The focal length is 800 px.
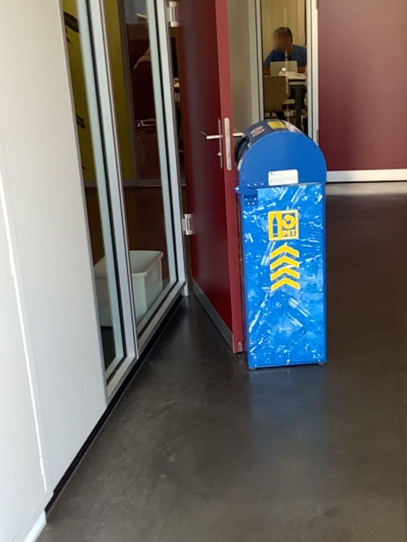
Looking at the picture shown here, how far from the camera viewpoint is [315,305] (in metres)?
3.59

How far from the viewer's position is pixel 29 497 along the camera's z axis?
2525 millimetres

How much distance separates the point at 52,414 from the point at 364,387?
1.39 meters

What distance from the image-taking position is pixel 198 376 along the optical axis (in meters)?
3.62

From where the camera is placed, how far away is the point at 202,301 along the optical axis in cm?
436

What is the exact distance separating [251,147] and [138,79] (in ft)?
3.69

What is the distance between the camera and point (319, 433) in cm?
307

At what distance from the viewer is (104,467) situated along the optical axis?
2929 millimetres

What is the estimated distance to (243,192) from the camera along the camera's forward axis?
346 cm

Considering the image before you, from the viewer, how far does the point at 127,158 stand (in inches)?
168

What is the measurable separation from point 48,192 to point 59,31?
0.57 metres

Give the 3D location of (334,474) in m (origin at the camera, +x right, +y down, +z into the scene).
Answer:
(0.46, 0.72, 2.79)

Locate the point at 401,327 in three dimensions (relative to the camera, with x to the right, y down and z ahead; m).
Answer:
(0.99, 0.29, 3.98)

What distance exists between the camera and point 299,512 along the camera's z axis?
2594 mm

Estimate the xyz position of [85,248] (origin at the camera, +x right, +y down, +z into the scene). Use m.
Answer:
(-0.45, -0.08, 3.07)
